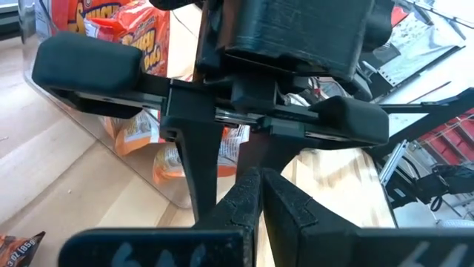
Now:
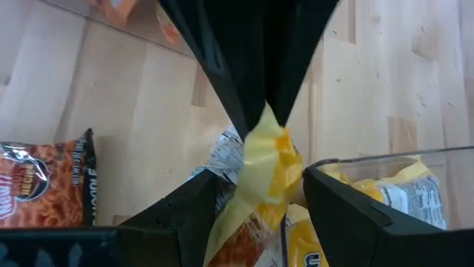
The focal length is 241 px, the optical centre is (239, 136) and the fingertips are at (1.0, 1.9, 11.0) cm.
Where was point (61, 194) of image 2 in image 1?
out of view
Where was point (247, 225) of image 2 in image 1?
out of view
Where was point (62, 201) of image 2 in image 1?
out of view
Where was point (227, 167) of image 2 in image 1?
out of view
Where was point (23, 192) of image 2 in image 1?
out of view
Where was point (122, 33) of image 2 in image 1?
[118, 160]
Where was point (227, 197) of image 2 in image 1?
out of view
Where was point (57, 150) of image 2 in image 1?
[4, 243]
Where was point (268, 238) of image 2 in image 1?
out of view
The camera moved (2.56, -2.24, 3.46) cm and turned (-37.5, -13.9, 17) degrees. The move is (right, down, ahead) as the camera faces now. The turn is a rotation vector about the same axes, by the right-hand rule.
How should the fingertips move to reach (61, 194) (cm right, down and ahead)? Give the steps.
Match in image 1: out of view, so can't triangulate
Estimated depth ≈ 14.4 cm
Right of the camera ≈ -10.8 cm
Down from the camera ≈ 3.5 cm
Offset = (right, down, depth) − fingertips = (-10.8, 3.5, 14.4) − (1.0, 1.9, 11.0) = (-11.8, 1.6, 3.4) cm
Between the fingers? no
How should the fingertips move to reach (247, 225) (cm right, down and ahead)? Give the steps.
Match in image 1: out of view, so can't triangulate
Estimated depth ≈ 9.1 cm
Right of the camera = (x − centre x) × depth / focal length = (247 − 239) × 9.1 / 241 = 0.3 cm
Down from the camera = (y − centre y) × depth / focal length = (225 − 136) × 9.1 / 241 = 3.4 cm
Offset = (right, down, depth) − fingertips = (0.3, 3.4, 9.1) − (1.0, 1.9, 11.0) = (-0.7, 1.5, -1.9) cm
Between the fingers? yes
